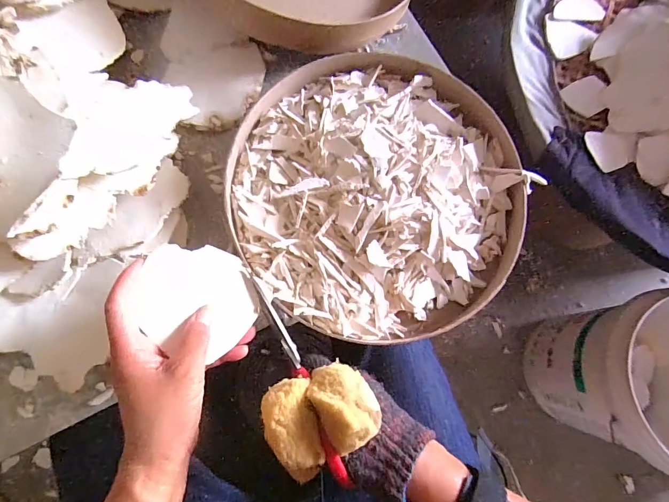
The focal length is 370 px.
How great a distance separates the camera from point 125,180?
1.191 ft

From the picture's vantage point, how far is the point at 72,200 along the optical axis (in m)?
0.34

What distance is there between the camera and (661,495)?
78.4 cm

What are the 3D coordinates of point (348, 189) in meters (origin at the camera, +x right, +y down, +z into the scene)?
(0.014, -0.062, 0.373)

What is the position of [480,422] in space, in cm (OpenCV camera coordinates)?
(33.6, 39.5, 85.9)

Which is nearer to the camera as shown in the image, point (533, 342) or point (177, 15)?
point (177, 15)

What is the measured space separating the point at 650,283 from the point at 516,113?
2.018 ft

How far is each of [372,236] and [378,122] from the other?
13.2 centimetres

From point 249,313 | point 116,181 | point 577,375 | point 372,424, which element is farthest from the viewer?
point 577,375

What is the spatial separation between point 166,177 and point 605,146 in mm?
680

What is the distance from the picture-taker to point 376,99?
0.41m

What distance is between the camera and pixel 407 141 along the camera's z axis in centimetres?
38.7

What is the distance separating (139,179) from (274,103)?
6.25 inches

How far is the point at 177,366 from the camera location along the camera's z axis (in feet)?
0.87

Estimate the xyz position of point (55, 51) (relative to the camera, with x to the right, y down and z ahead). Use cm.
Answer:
(-27.6, -19.7, 36.9)

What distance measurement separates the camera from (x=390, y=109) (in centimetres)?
41.2

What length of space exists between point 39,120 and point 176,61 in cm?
20.1

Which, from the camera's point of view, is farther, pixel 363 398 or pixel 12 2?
pixel 12 2

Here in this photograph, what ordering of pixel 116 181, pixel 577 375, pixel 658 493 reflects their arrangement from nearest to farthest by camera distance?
1. pixel 116 181
2. pixel 577 375
3. pixel 658 493

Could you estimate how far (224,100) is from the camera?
1.406 ft

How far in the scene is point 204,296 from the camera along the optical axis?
12.33 inches

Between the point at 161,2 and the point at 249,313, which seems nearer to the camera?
the point at 249,313

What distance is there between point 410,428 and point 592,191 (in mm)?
542
